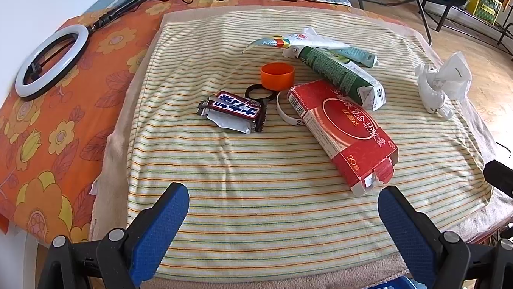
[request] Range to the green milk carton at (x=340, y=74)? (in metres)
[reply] The camera is 0.280 metres from the green milk carton at (x=340, y=74).
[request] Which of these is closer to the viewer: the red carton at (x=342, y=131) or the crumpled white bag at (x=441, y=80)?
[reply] The red carton is in front.
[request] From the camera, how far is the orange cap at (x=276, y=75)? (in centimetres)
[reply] The orange cap at (x=276, y=75) sits about 29.1 centimetres away.
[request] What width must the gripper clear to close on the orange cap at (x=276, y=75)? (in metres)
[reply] I'd say 0.045 metres.
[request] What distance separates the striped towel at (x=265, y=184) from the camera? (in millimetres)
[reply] 237 millimetres, roughly.
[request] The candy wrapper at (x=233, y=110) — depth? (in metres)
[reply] 0.275 metres or so.
